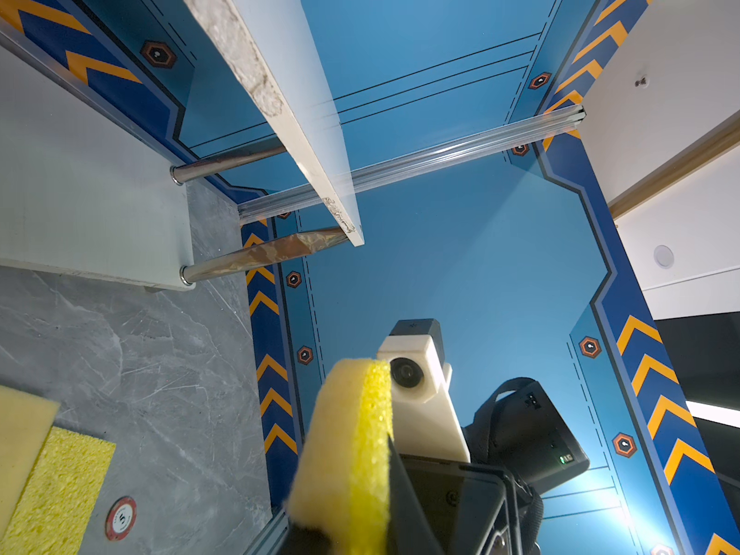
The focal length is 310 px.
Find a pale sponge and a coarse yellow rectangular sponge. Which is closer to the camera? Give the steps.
Pale sponge: at (339, 498), depth ≈ 6.6 cm
Coarse yellow rectangular sponge: at (50, 521), depth ≈ 29.7 cm
Compare the depths: 6.6 < 29.7
Closer to the camera: pale sponge
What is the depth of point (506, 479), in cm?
17.5
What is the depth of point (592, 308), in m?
0.727
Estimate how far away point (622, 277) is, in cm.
73.0
